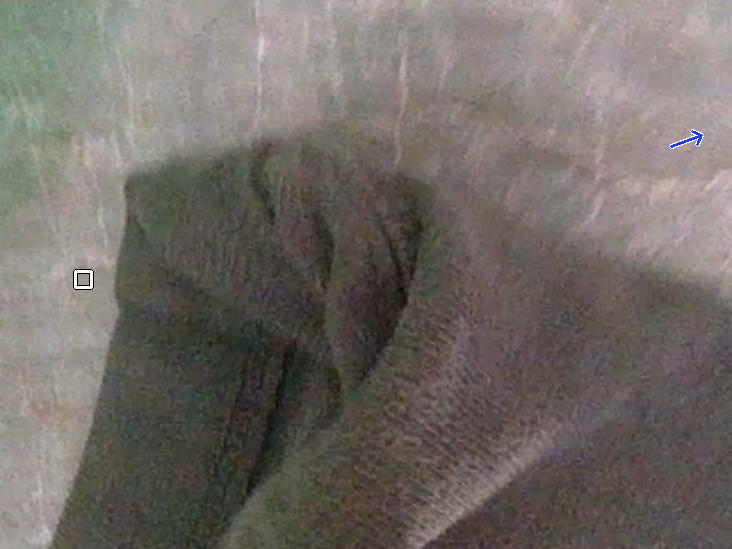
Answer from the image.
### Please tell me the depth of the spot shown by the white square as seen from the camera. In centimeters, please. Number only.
12.6

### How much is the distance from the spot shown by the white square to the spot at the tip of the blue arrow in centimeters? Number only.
8.5

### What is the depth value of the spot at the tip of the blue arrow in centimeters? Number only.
11.8

